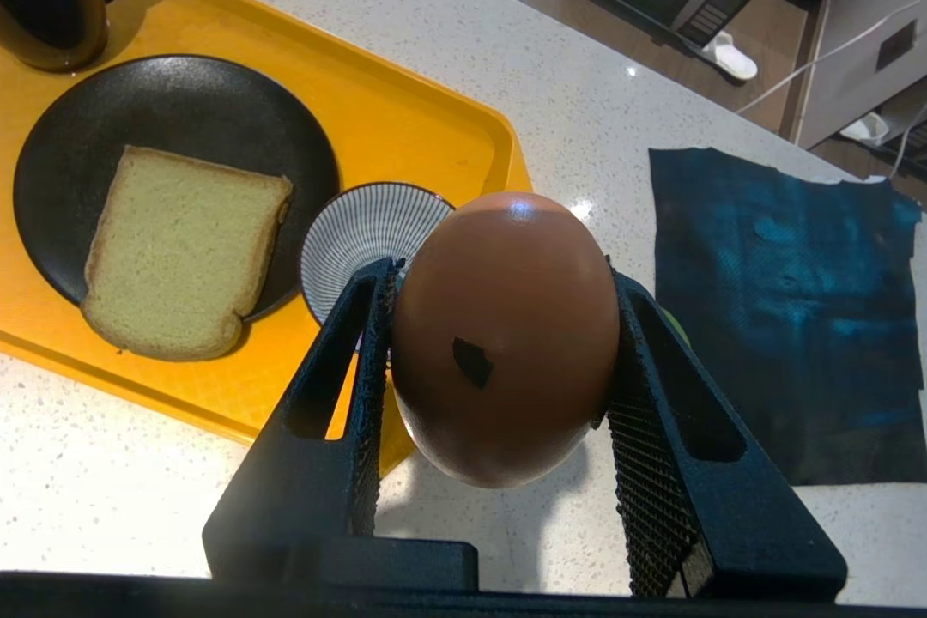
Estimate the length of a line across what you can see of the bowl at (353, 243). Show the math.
Real size: about 10.0 cm
Edges: (301, 278), (430, 192)
Size in pixels = sqrt((430 - 301)^2 + (278 - 192)^2) = 155 px
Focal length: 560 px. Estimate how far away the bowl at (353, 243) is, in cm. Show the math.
Depth = focal length * real size / size in pixels = 560 * 10.0 / 155 = 36.1 cm
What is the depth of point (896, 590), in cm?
42.6
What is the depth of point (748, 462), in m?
0.075
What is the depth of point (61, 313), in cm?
34.8
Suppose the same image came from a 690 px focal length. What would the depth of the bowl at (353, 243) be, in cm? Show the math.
Depth = focal length * real size / size in pixels = 690 * 10.0 / 155 = 44.5 cm
